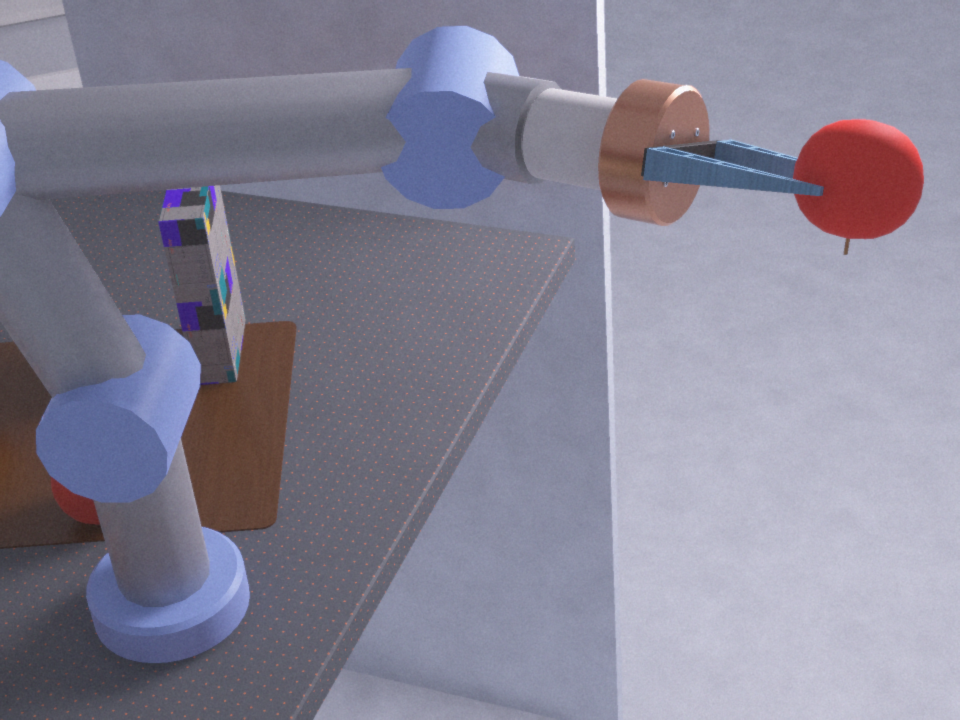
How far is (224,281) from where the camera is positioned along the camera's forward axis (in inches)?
53.55

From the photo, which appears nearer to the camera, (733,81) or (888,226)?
(888,226)

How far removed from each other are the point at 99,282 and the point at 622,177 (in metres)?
0.335

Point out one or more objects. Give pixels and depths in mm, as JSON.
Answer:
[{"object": "box", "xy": [204, 279], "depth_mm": 1318}]

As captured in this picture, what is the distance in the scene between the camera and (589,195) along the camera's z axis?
1.577 m

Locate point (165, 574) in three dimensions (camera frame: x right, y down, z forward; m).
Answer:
(-0.217, 0.148, 1.105)

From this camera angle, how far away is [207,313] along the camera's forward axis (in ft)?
4.391

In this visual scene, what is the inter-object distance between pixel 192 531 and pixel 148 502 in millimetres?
53

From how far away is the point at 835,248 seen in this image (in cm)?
290.4

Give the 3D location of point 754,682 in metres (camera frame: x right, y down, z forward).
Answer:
(0.358, 0.421, 2.092)

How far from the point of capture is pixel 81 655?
3.727 feet

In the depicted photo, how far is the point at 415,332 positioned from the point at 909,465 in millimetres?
1226

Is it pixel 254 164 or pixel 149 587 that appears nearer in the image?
pixel 254 164

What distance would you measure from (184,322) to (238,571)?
279mm

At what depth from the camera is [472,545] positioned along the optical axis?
6.335ft

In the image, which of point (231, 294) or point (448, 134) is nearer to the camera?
point (448, 134)

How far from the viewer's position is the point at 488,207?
162.8 centimetres

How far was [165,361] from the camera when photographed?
3.438 feet
